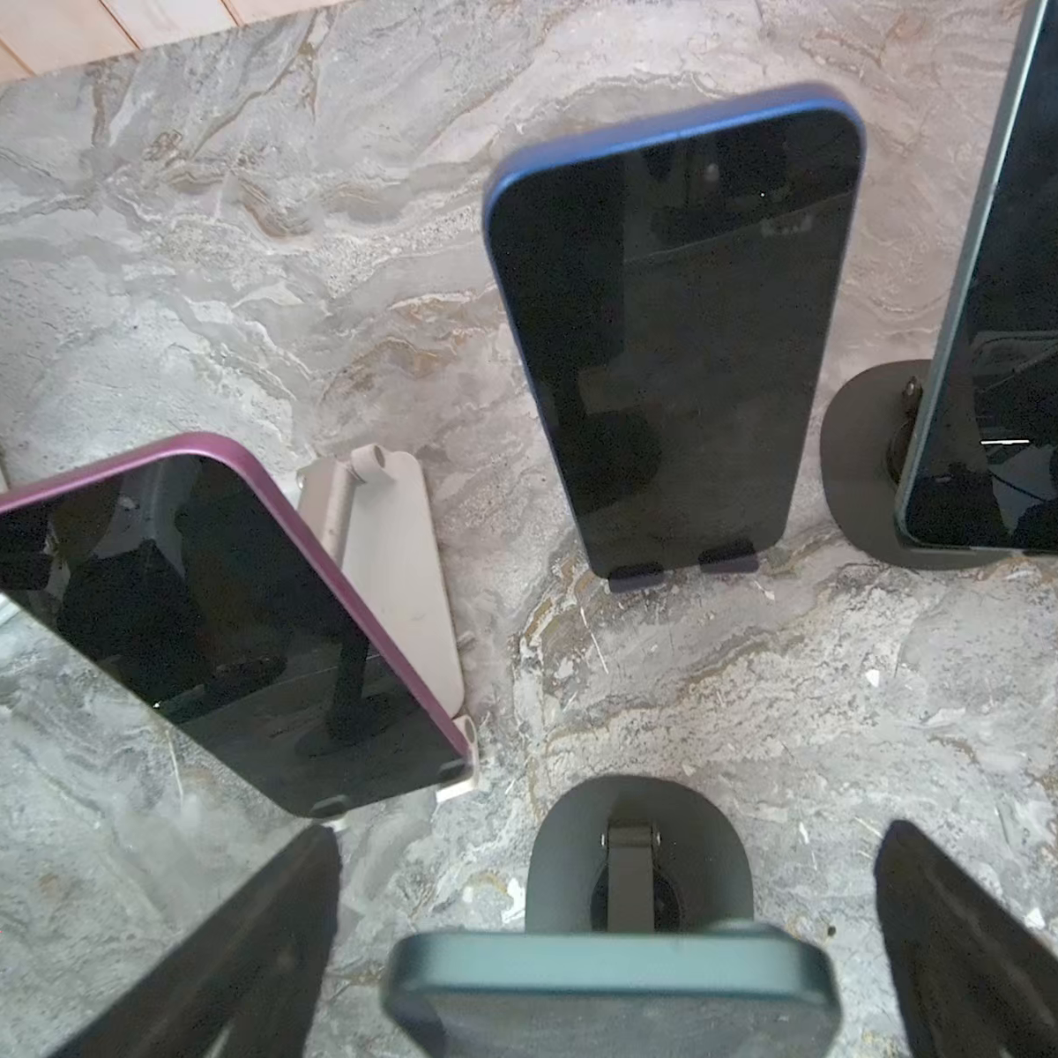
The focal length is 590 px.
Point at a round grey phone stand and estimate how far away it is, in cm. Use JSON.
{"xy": [638, 857], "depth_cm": 19.9}
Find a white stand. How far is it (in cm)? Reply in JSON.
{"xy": [368, 519], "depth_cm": 25.8}
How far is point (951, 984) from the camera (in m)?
0.076
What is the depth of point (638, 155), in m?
0.101
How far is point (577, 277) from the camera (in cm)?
11.8
